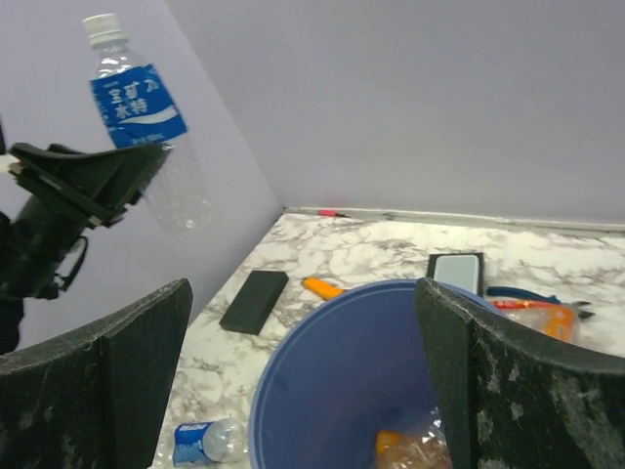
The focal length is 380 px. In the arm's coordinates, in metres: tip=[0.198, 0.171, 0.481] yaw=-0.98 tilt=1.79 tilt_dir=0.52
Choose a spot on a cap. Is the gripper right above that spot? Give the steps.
Cap: pixel (103, 26)
Going straight down, the gripper lands: below the picture
Error right in the picture ≈ -0.147 m
Error up in the picture ≈ 0.264 m
Picture right, in the arm's axes = (cos(yaw), sin(yaw)) = (cos(-0.98), sin(-0.98)) = (0.557, -0.830)
Picture up, in the arm's axes = (-sin(yaw), cos(yaw)) = (0.830, 0.557)
Move = error right × picture right + error up × picture up = -0.147 × (0.557, -0.830) + 0.264 × (0.830, 0.557) = (0.137, 0.269) m
Target = tip + move = (0.198, 0.171) + (0.137, 0.269) = (0.335, 0.440) m
Length of the move = √(0.137² + 0.269²) = 0.302 m
Lined up (within 0.02 m)? 0.302 ≥ 0.02, so no
